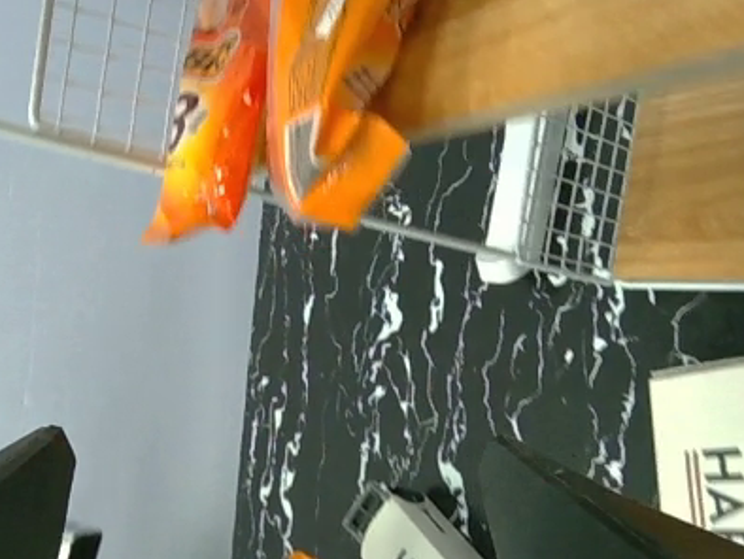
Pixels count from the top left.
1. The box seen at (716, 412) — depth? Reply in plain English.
The range from the camera to the box seen at (716, 412) is 316 mm.
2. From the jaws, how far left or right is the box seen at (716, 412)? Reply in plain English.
The off-center distance of the box seen at (716, 412) from the gripper centerline is 192 mm to the right.
